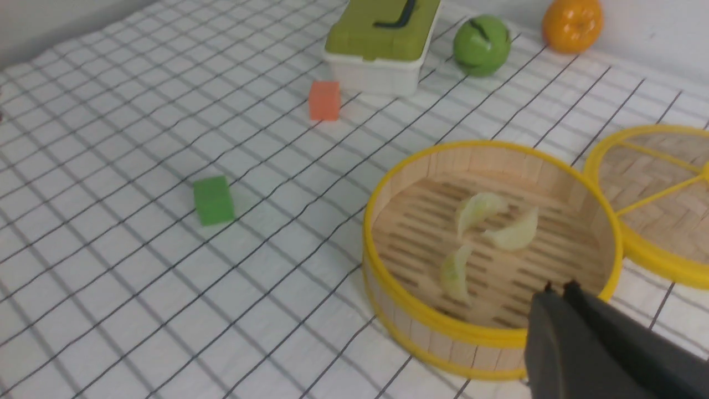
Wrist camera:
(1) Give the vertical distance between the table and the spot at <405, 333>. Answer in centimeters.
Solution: It's 2.0 centimetres up.
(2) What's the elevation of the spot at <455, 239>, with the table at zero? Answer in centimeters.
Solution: Its height is 2.4 centimetres.
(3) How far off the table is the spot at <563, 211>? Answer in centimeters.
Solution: It's 2.4 centimetres up.
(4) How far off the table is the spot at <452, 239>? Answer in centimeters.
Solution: Its height is 2.4 centimetres.
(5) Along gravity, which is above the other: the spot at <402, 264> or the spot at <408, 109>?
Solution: It's the spot at <402, 264>.
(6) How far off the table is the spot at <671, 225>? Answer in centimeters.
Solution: It's 2.2 centimetres up.
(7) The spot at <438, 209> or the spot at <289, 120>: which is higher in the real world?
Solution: It's the spot at <438, 209>.
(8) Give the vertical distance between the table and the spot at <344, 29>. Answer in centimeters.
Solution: Its height is 8.7 centimetres.
